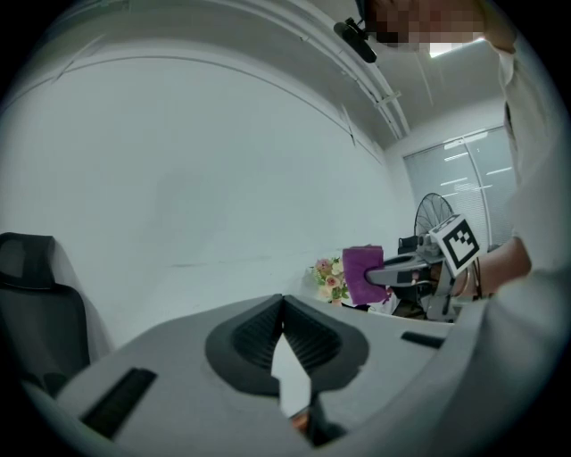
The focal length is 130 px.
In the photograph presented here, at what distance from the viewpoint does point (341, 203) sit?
32.42 inches

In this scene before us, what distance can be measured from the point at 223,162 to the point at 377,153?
229.2 centimetres

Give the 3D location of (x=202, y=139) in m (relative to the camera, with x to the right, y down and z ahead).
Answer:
(-0.314, -0.332, 0.400)

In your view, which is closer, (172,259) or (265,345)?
(265,345)

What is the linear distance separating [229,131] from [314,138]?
55.8 centimetres

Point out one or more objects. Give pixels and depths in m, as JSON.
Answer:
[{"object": "purple cloth", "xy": [361, 272], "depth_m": 0.207}]

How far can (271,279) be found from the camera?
491mm

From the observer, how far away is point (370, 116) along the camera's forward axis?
5.844 ft

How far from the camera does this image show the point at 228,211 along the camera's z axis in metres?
0.434

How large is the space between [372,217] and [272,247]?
1.044 metres

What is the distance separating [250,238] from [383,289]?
40.7 centimetres

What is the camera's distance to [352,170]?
1017mm

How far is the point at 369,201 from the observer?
1119mm

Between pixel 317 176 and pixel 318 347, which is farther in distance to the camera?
pixel 317 176

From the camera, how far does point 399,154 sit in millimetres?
1777

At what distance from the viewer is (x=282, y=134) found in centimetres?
62.6

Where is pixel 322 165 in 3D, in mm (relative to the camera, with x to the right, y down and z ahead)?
(224, -390, 772)
